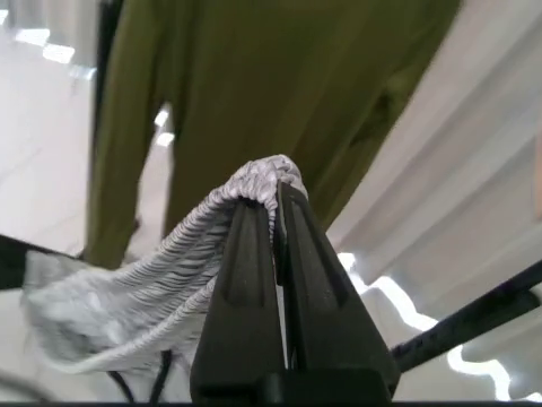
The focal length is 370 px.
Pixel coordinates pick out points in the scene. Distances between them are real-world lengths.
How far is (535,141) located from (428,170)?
257mm

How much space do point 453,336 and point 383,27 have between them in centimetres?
43.8

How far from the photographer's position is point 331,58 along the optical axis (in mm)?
480

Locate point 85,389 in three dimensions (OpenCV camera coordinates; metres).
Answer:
(-0.444, 0.445, 0.836)

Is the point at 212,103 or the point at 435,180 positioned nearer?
the point at 212,103

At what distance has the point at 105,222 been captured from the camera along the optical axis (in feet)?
1.845

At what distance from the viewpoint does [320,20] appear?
1.420 ft

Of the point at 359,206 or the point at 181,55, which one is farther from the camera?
the point at 359,206

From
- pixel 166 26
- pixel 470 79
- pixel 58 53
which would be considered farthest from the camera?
pixel 58 53

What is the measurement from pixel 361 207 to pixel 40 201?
1.048 meters

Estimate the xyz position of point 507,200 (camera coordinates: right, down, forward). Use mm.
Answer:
(657, -8, 1078)

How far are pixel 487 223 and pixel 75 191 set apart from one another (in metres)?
1.288

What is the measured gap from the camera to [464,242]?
1.191 meters

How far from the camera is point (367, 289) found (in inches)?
54.22

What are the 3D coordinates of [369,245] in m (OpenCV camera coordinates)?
(0.344, 0.149, 1.329)

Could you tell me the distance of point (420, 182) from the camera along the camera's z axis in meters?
1.154

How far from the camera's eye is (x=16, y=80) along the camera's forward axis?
4.550ft

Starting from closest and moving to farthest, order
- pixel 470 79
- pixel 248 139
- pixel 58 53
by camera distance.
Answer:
pixel 248 139
pixel 470 79
pixel 58 53

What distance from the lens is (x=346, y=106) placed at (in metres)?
0.571

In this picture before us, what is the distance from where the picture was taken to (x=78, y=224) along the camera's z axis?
3.622 ft

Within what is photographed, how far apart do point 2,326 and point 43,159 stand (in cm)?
58.5

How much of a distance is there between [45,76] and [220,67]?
142.1 centimetres
